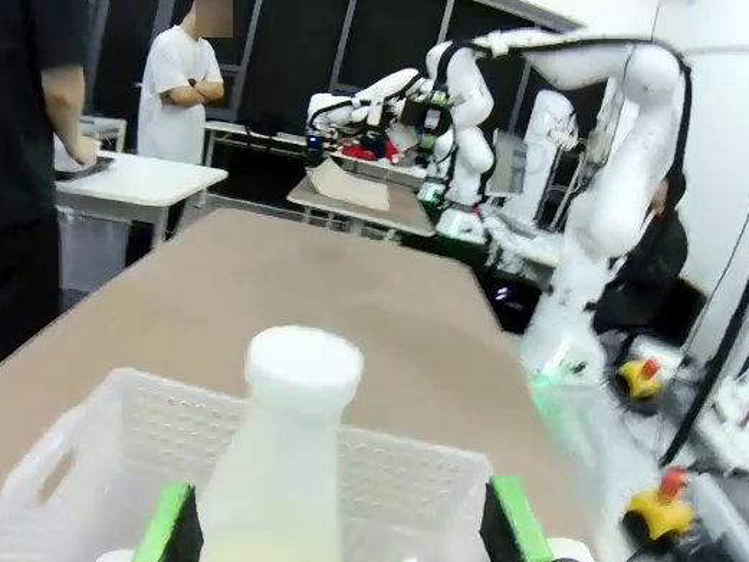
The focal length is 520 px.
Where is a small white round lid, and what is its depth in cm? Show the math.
Pixel: (302, 367)
Edges: (247, 356), (360, 379)
Span in the image = √((360 − 247)² + (379 − 356)²) = 115 px
Actual span ≈ 4.9 cm
Distance from the camera = focal length × actual span / span in the image = 520 × 4.9 / 115 = 22.2 cm
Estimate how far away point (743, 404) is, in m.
1.125
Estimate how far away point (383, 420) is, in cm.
52.6
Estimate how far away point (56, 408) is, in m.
0.402
